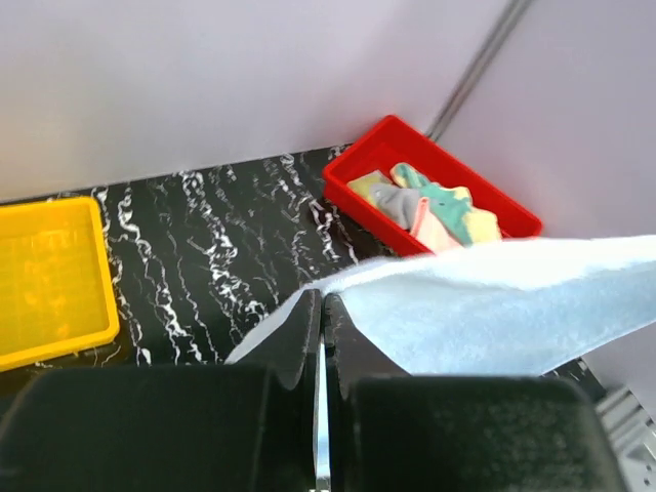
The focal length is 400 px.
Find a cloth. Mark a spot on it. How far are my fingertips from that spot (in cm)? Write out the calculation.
Where the fingertips would meet: pixel (324, 301), depth ≈ 14.9 cm
Cloth: pixel (397, 202), depth ≈ 81.0 cm
Forward = object depth - fingertip depth = 81.0 - 14.9 = 66.1 cm
Right of the fingertips ≈ 13.9 cm
Down from the fingertips ≈ -11.5 cm
Straight-line distance = √(forward² + right² + down²) = √(66.1² + 13.9² + (-11.5)²) = 68.5 cm
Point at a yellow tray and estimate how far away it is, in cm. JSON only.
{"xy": [57, 304], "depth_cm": 60.3}
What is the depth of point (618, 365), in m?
0.826
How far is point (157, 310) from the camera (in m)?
0.643
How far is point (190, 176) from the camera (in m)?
0.794
